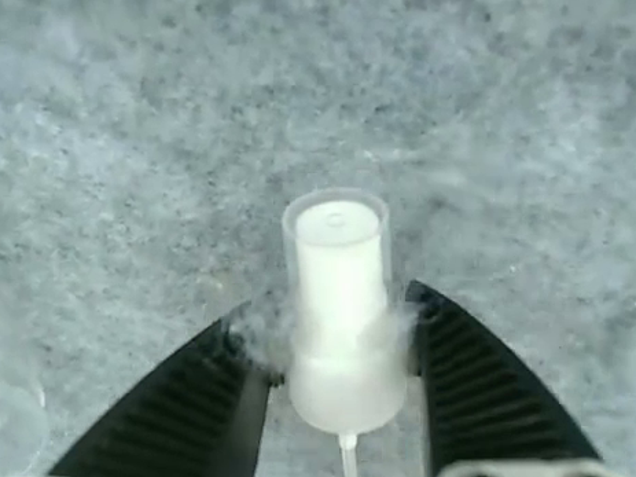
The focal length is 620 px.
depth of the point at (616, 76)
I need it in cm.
9.5 cm
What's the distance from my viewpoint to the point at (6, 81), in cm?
11.1 cm
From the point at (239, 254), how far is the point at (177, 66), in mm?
43 mm
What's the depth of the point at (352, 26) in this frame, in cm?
9.5 cm
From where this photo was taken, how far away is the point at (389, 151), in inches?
4.3 in
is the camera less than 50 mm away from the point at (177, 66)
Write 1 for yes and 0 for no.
0
